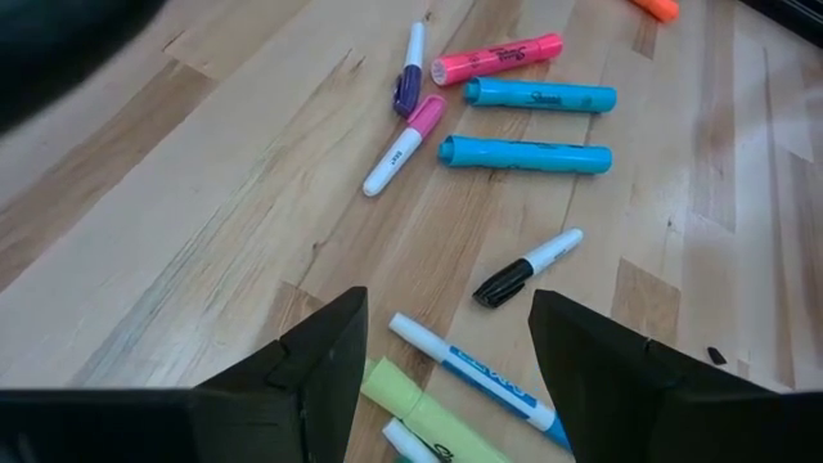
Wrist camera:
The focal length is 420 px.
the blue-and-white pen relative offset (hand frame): right: 0.017m; down: 0.073m; forward: 0.067m
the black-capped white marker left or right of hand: right
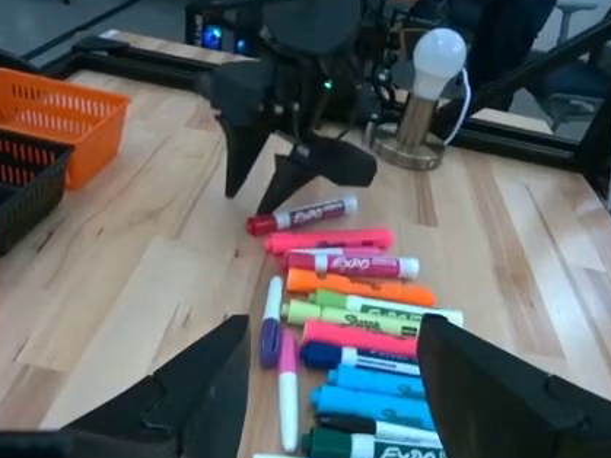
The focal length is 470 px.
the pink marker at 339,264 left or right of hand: right
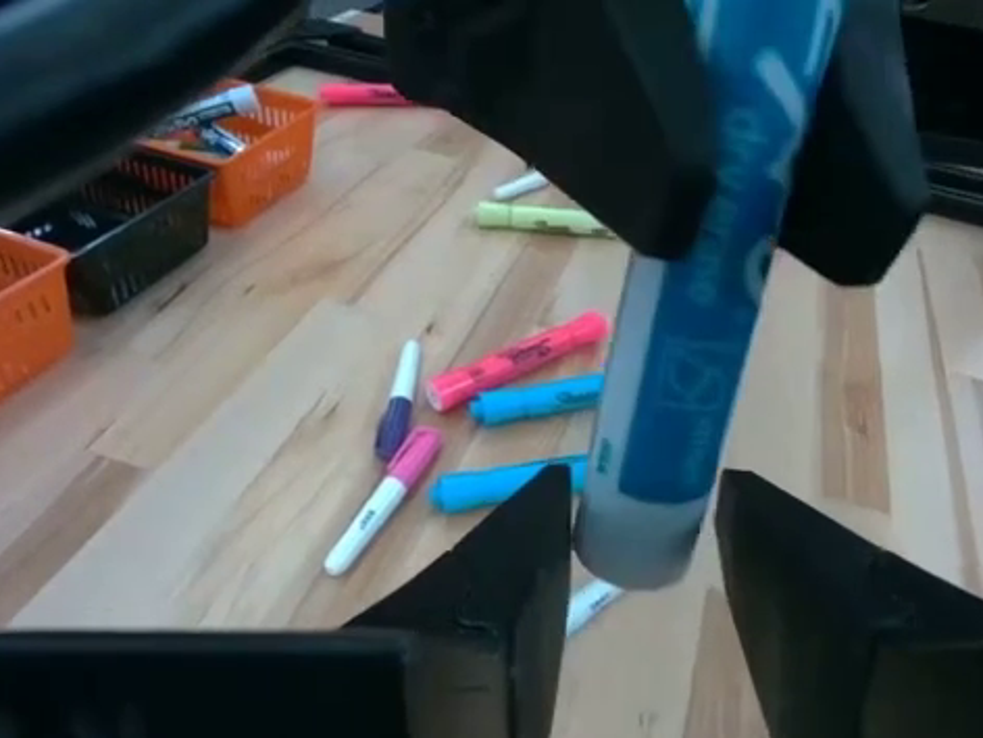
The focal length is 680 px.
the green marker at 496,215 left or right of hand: left
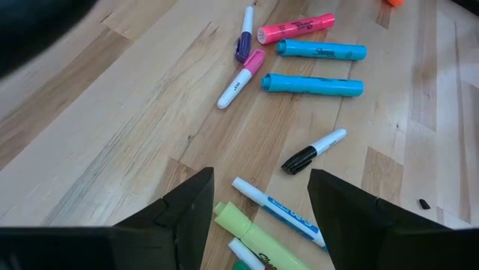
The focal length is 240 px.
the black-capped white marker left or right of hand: right
